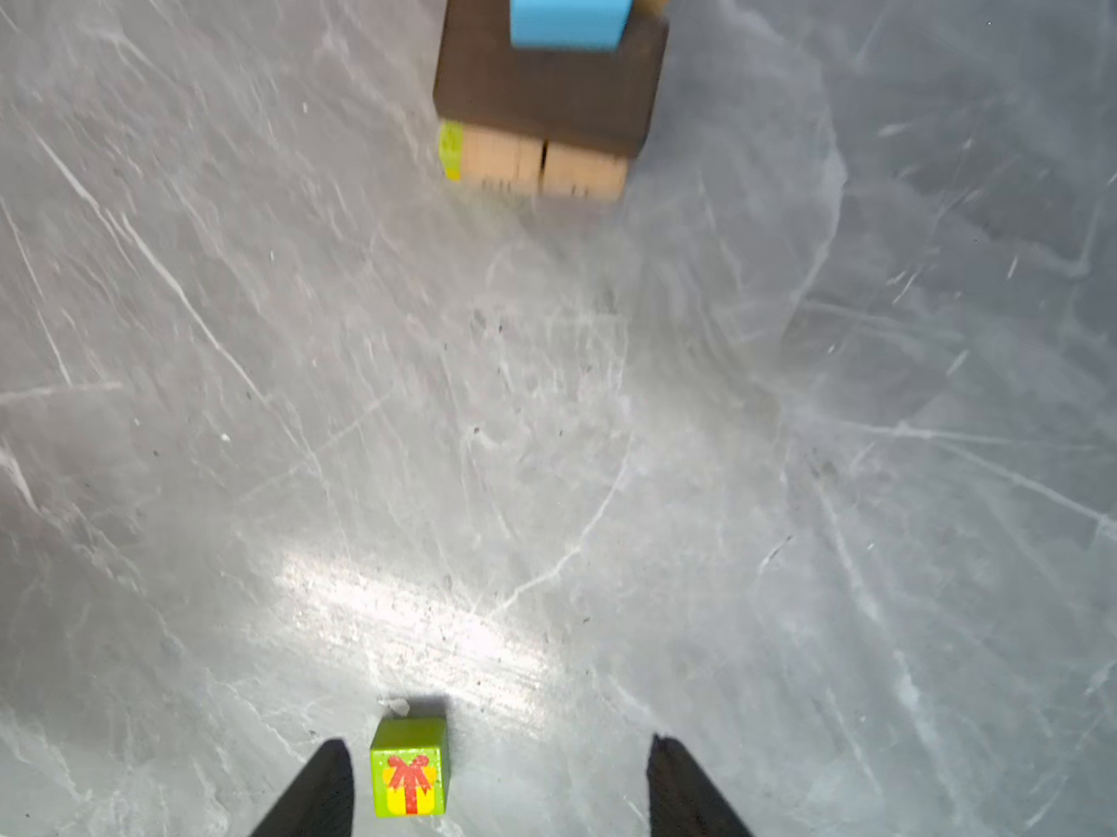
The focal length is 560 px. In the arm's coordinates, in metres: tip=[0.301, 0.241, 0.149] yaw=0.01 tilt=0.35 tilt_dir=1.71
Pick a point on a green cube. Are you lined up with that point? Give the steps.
Green cube: pixel (411, 740)
Where the gripper would land: (510, 540)
Gap right in the picture ~ -0.040 m
Gap up in the picture ~ -0.076 m
Picture right, in the arm's axes = (cos(yaw), sin(yaw)) = (cos(0.01), sin(0.01)) = (1.000, 0.010)
Picture up, in the arm's axes = (-sin(yaw), cos(yaw)) = (-0.010, 1.000)
Move = gap right * picture right + gap up * picture up = -0.040 * (1.000, 0.010) + (-0.076) * (-0.010, 1.000) = (-0.039, -0.076) m
New position = tip + move = (0.301, 0.241) + (-0.039, -0.076) = (0.262, 0.165) m
Length of the move = sqrt((-0.039)**2 + (-0.076)**2) = 0.085 m
Lined up (within 0.02 m)? 0.085 >= 0.02, so no
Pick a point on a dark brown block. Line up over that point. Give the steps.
Dark brown block: pixel (558, 95)
Where the gripper would land: (510, 540)
Gap right in the picture ~ 0.014 m
Gap up in the picture ~ 0.133 m
Picture right, in the arm's axes = (cos(yaw), sin(yaw)) = (cos(0.01), sin(0.01)) = (1.000, 0.010)
Picture up, in the arm's axes = (-sin(yaw), cos(yaw)) = (-0.010, 1.000)
Move = gap right * picture right + gap up * picture up = 0.014 * (1.000, 0.010) + 0.133 * (-0.010, 1.000) = (0.013, 0.133) m
New position = tip + move = (0.301, 0.241) + (0.013, 0.133) = (0.314, 0.374) m
Length of the move = sqrt(0.013**2 + 0.133**2) = 0.134 m
Lined up before the move (within 0.02 m)? 0.134 >= 0.02, so no
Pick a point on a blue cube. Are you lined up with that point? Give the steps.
Blue cube: pixel (570, 9)
Where the gripper would land: (510, 540)
Gap right in the picture ~ 0.016 m
Gap up in the picture ~ 0.143 m
Picture right, in the arm's axes = (cos(yaw), sin(yaw)) = (cos(0.01), sin(0.01)) = (1.000, 0.010)
Picture up, in the arm's axes = (-sin(yaw), cos(yaw)) = (-0.010, 1.000)
Move = gap right * picture right + gap up * picture up = 0.016 * (1.000, 0.010) + 0.143 * (-0.010, 1.000) = (0.015, 0.143) m
New position = tip + move = (0.301, 0.241) + (0.015, 0.143) = (0.316, 0.384) m
Length of the move = sqrt(0.015**2 + 0.143**2) = 0.144 m
Lined up (within 0.02 m)? 0.144 >= 0.02, so no
